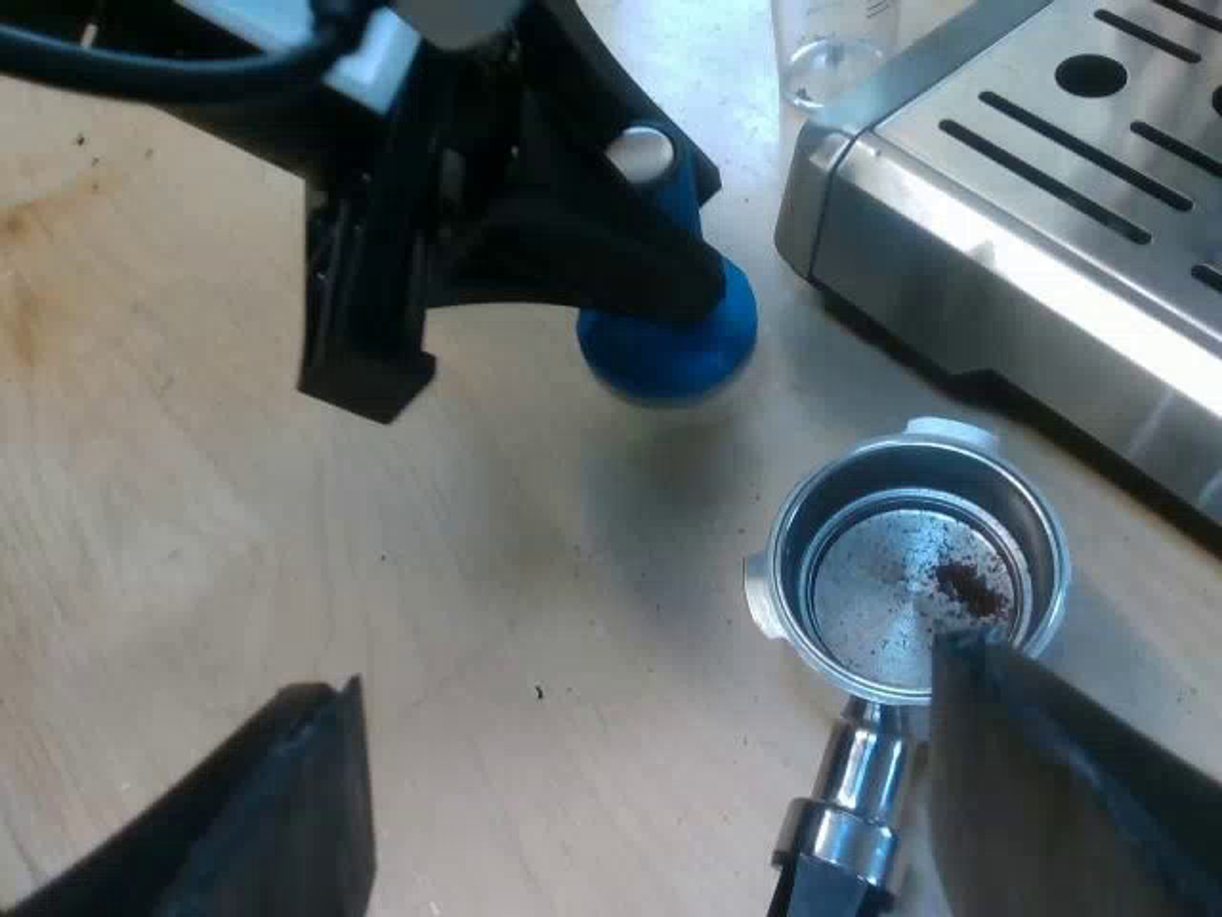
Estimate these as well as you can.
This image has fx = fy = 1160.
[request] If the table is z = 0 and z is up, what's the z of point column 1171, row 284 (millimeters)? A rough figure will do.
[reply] Roughly 56 mm
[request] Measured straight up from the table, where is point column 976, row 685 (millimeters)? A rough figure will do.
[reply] Roughly 173 mm
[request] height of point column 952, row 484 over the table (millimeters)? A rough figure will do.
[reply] Roughly 58 mm
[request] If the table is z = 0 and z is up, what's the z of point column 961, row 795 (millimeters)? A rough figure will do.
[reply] Roughly 163 mm
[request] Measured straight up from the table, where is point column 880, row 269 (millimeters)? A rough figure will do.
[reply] Roughly 39 mm
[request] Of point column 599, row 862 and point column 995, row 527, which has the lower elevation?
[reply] Point column 599, row 862
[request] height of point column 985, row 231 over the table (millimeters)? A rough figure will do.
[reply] Roughly 56 mm
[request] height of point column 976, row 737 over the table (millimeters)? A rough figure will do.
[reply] Roughly 170 mm
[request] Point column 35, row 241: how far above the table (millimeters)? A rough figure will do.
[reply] Roughly 0 mm
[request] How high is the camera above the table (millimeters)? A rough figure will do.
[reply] Roughly 273 mm
